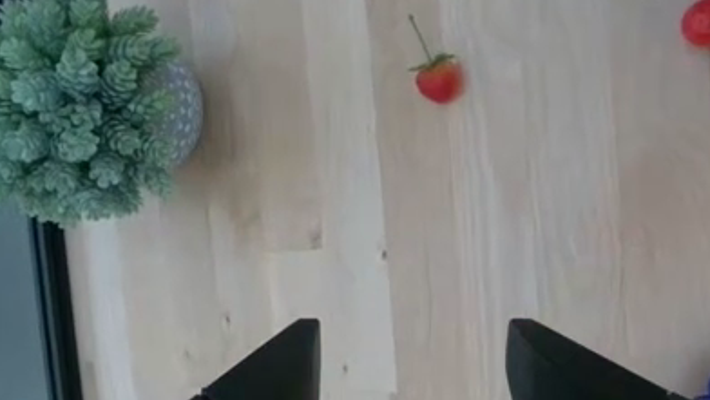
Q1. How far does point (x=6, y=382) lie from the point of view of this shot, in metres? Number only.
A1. 1.875

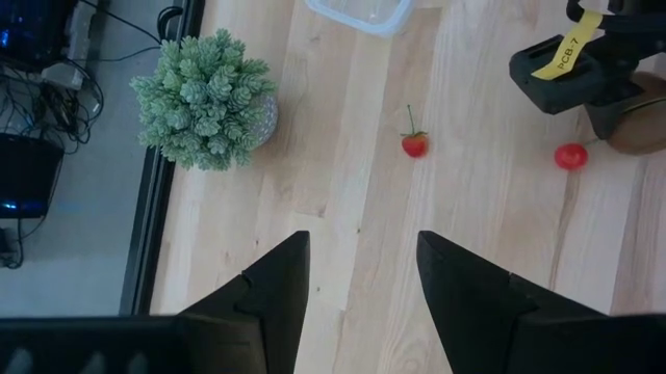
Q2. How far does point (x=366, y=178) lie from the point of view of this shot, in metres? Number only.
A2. 0.381

